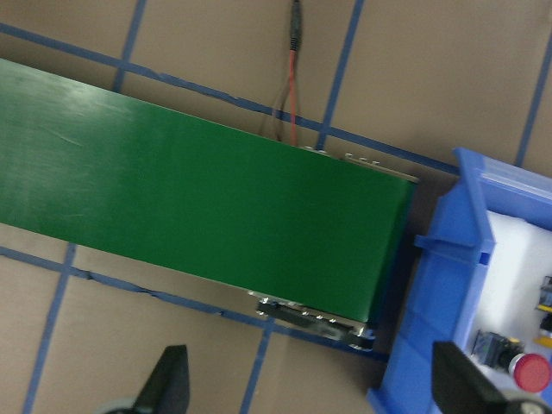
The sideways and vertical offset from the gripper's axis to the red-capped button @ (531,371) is 23.1 cm to the right and 12.4 cm down.
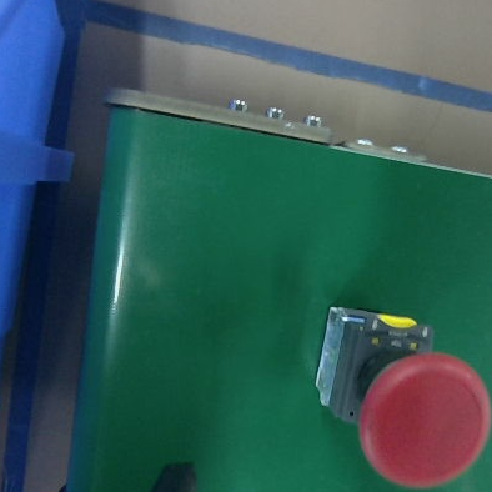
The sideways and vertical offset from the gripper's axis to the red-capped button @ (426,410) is 2.0 cm to the right and 1.2 cm up.
